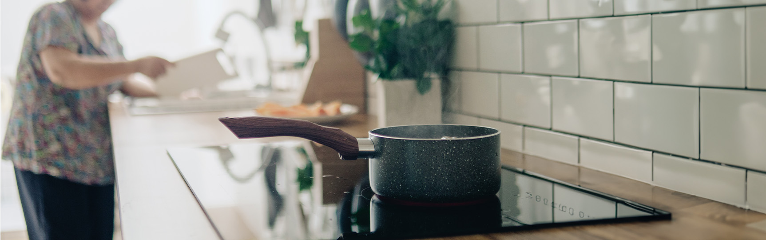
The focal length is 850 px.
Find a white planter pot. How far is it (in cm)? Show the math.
Position in the image: (407, 103)
Edge pixels: (377, 101), (440, 105)
Span in the image = √((440 − 377)² + (105 − 101)²) = 63 px
True span ≈ 12.3 cm
Depth = focal length × true span ÷ span in the image = 850 × 12.3 ÷ 63 = 166.0 cm
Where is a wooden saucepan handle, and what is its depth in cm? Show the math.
Position in the image: (293, 130)
Edge pixels: (218, 118), (358, 144)
Span in the image = √((358 − 218)² + (144 − 118)²) = 142 px
True span ≈ 17.2 cm
Depth = focal length × true span ÷ span in the image = 850 × 17.2 ÷ 142 = 103.0 cm
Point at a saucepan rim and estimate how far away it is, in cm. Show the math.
Position in the image: (433, 139)
Edge pixels: (368, 134), (498, 132)
Span in the image = √((498 − 368)² + (134 − 132)²) = 130 px
True span ≈ 16.2 cm
Depth = focal length × true span ÷ span in the image = 850 × 16.2 ÷ 130 = 105.9 cm
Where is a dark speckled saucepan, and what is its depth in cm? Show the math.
Position in the image: (404, 156)
Edge pixels: (218, 119), (498, 174)
Span in the image = √((498 − 218)² + (174 − 119)²) = 285 px
True span ≈ 34.1 cm
Depth = focal length × true span ÷ span in the image = 850 × 34.1 ÷ 285 = 101.7 cm
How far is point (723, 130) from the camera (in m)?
1.067
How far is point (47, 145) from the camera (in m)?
2.075
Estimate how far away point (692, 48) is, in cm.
108.9
